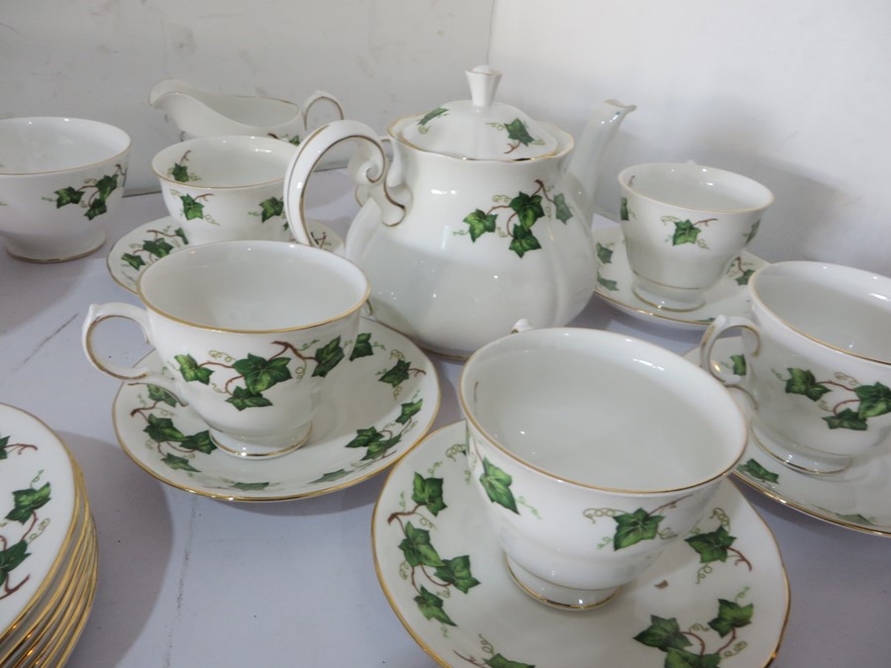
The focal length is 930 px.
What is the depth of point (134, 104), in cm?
73.1
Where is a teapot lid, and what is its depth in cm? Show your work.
Pixel: (480, 127)
Edge pixels: (407, 121), (551, 133)
Span in pixels = √((551 - 407)² + (133 - 121)²) = 144 px
Real span ≈ 7.9 cm
Distance from the camera = focal length · real span / span in pixels = 930 · 7.9 / 144 = 51.0 cm
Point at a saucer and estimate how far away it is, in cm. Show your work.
Pixel: (332, 449)
Edge pixels: (133, 458), (439, 399)
Span in pixels = √((439 - 133)² + (458 - 399)²) = 312 px
Real span ≈ 15.6 cm
Distance from the camera = focal length · real span / span in pixels = 930 · 15.6 / 312 = 46.5 cm
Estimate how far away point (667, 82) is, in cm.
73.4
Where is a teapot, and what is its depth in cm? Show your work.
Pixel: (468, 217)
Edge pixels: (287, 208), (590, 223)
Span in pixels = √((590 - 287)² + (223 - 208)²) = 303 px
Real span ≈ 16.3 cm
Distance from the camera = focal length · real span / span in pixels = 930 · 16.3 / 303 = 50.0 cm
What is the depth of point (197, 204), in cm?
57.0
